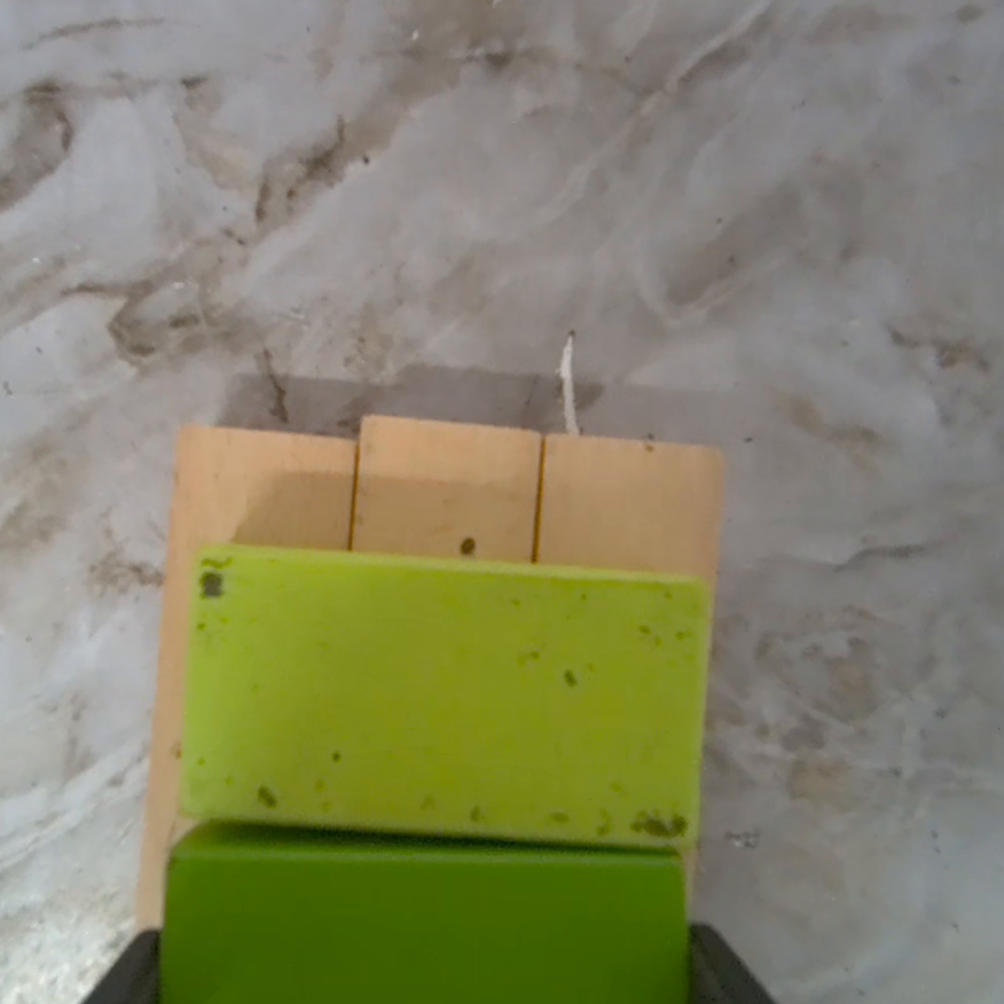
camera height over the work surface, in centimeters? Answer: approximately 11.9 centimetres
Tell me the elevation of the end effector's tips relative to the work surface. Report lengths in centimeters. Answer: approximately 2.4 centimetres
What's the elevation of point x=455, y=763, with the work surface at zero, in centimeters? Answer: approximately 3.0 centimetres
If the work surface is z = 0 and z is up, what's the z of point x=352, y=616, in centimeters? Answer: approximately 3.0 centimetres
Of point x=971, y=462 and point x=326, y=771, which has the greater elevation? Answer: point x=326, y=771
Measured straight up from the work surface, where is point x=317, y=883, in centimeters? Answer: approximately 3.2 centimetres
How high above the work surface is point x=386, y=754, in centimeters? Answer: approximately 3.0 centimetres
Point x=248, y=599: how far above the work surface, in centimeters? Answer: approximately 3.0 centimetres
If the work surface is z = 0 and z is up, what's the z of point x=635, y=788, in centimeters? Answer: approximately 3.0 centimetres
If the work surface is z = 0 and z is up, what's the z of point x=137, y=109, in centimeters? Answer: approximately 0.0 centimetres
